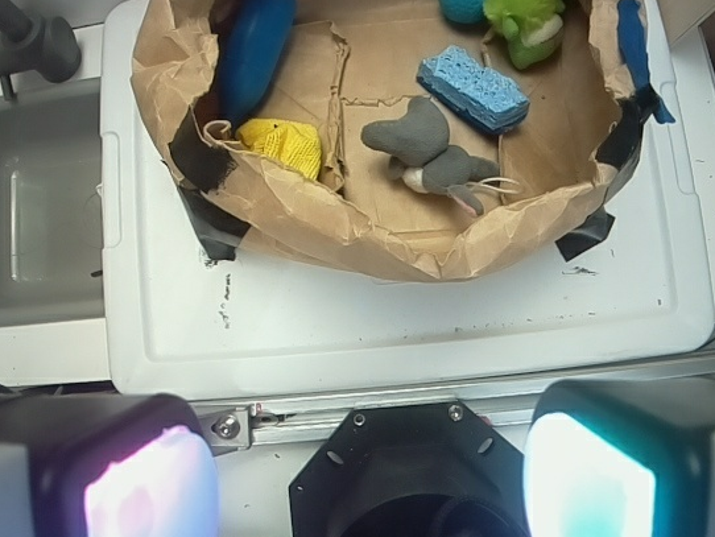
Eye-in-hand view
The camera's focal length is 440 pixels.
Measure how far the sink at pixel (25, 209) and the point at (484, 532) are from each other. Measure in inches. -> around 17.2 in
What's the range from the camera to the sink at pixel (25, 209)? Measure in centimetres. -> around 37.2 cm
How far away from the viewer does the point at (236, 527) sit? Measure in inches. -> around 11.2 in
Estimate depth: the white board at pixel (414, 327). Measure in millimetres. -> around 275 mm
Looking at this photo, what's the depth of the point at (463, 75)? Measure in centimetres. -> around 26.1 cm
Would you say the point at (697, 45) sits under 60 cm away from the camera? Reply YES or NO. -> YES
